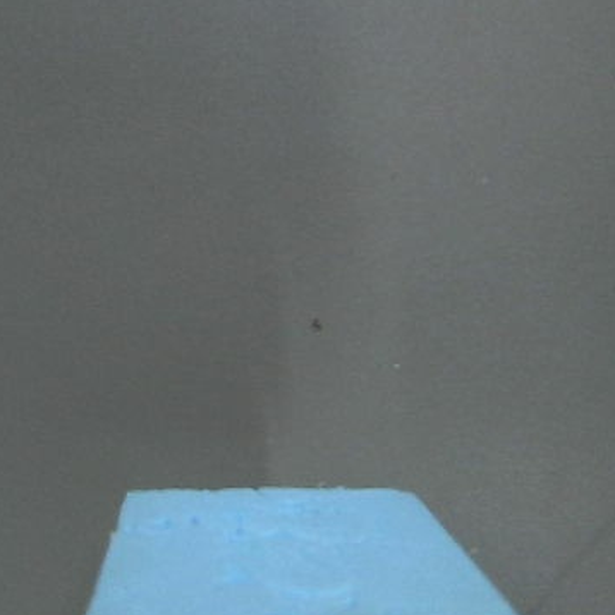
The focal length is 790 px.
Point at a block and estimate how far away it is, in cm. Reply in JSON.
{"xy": [231, 576], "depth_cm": 12.3}
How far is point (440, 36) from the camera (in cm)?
23.3
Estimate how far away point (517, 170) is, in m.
0.233
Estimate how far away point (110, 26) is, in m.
0.235
